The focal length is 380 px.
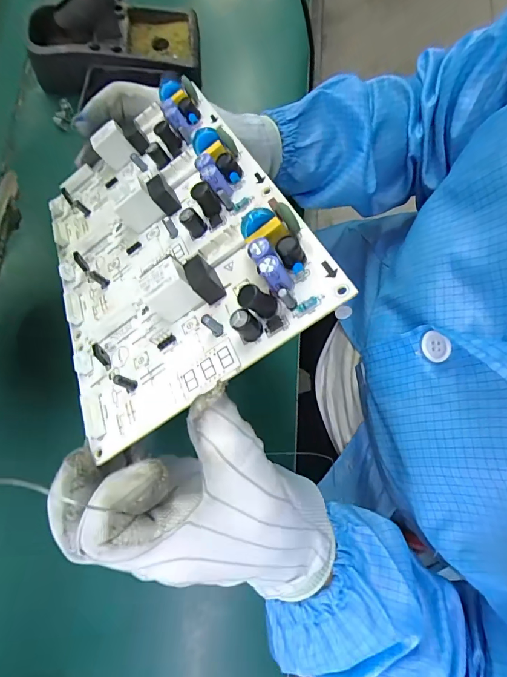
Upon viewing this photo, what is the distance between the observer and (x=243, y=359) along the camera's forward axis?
16.6cm

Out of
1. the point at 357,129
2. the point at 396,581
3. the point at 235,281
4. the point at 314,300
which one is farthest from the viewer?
the point at 357,129

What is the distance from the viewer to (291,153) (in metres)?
0.33

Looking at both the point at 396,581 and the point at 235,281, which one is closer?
the point at 235,281

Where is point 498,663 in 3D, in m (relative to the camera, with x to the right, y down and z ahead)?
(0.139, 0.185, 0.217)

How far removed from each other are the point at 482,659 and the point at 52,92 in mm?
616

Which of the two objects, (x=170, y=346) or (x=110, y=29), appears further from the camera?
(x=110, y=29)

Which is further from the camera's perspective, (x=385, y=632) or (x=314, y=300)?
(x=385, y=632)

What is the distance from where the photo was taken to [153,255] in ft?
0.72

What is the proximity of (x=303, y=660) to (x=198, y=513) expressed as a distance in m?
0.11

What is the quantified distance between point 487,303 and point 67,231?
11.14 inches

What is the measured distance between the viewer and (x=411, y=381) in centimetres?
25.3

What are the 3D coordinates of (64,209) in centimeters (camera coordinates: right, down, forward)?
(-14.2, -9.7, 28.8)

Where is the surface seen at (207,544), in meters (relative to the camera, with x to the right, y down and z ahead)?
(-0.020, 0.092, 0.171)

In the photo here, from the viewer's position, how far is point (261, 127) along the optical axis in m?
0.30

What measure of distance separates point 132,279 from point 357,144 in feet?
0.75

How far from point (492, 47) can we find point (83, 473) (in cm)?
38.9

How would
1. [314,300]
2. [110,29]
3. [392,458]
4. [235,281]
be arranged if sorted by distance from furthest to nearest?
[110,29] → [392,458] → [235,281] → [314,300]

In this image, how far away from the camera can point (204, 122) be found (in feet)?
0.82

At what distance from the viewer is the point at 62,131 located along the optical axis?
0.40m

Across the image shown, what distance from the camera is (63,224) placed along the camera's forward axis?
0.28 metres

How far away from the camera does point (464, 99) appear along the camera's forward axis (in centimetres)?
30.6

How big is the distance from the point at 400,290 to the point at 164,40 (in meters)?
0.37
